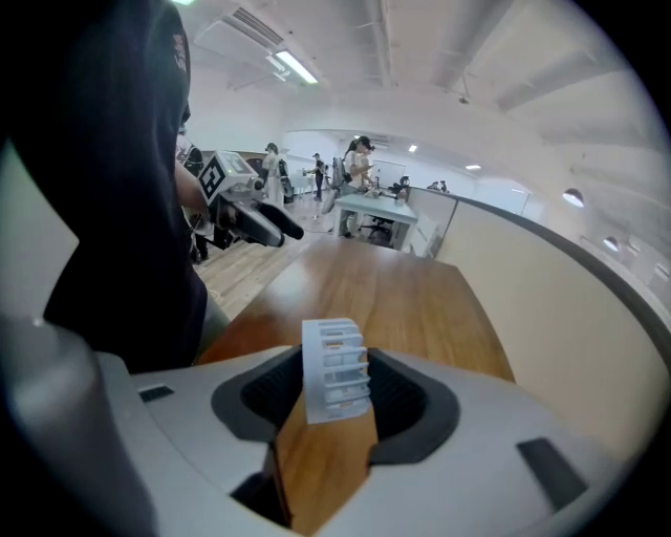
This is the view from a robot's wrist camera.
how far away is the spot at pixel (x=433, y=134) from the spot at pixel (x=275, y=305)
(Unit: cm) 448.5 cm
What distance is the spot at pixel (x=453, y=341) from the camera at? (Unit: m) 0.275 m
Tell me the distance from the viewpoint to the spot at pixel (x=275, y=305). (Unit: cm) 30.7 cm
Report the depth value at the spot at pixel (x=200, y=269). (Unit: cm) 144.9 cm
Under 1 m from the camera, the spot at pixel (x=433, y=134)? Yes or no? no
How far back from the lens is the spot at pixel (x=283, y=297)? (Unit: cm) 33.0 cm
